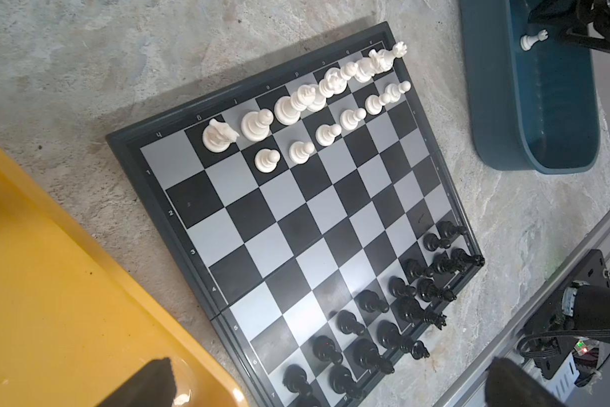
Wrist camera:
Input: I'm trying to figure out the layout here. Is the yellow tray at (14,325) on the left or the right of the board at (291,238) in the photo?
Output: left
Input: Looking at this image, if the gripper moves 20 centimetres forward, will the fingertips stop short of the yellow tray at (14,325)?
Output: no
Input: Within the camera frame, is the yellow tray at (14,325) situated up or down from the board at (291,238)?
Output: down
